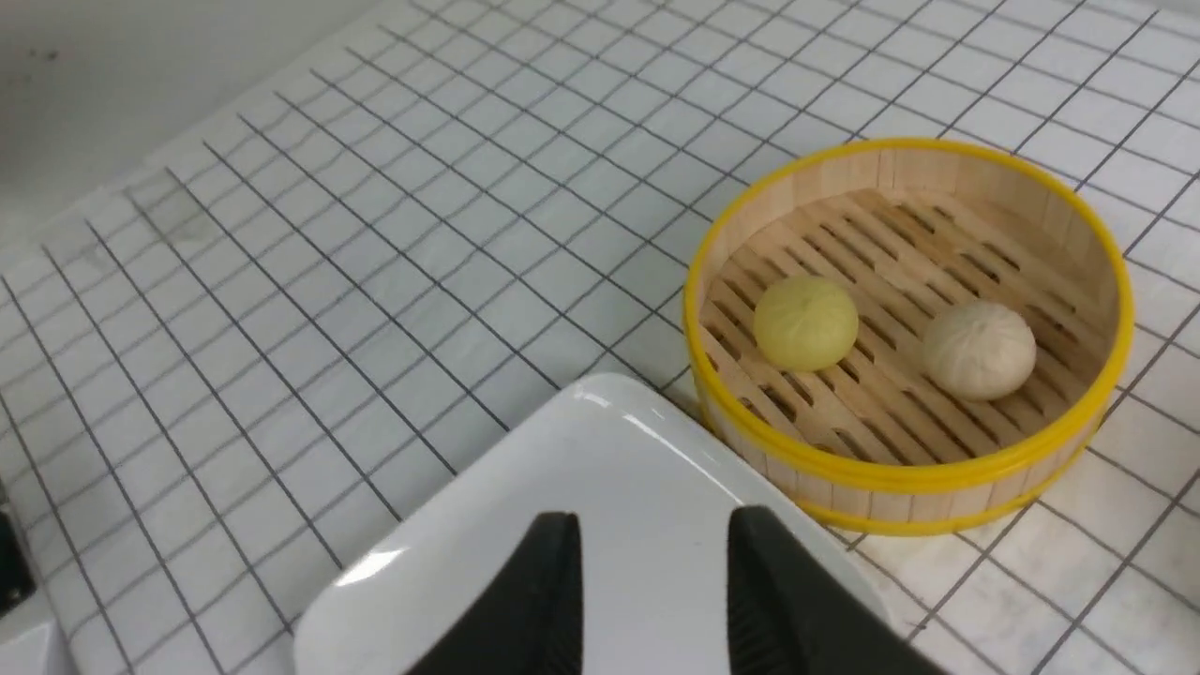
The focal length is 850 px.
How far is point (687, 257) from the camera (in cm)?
57.3
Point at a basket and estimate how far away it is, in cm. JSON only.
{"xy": [926, 221], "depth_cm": 51.6}
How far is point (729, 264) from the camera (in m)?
0.503
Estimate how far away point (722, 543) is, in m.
0.444
